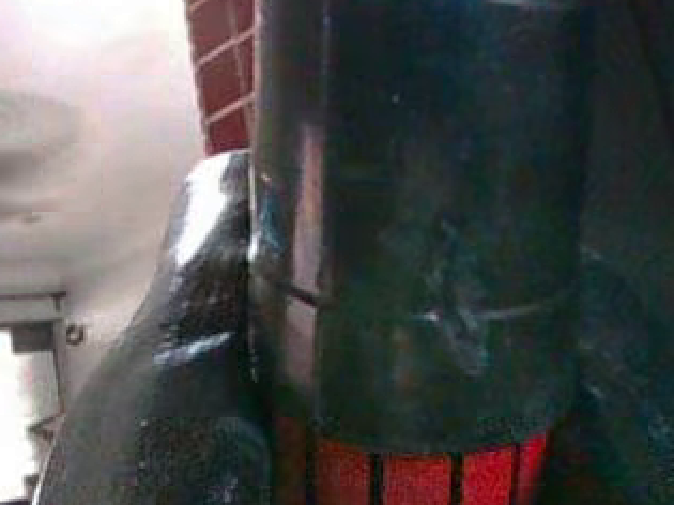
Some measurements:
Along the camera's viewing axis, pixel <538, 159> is 2.2 inches out.
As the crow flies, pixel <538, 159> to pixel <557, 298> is 0.4 inches.
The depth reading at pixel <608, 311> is 2.6 inches.
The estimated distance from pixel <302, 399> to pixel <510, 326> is 0.6 inches.
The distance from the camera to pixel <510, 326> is 2.3 inches.
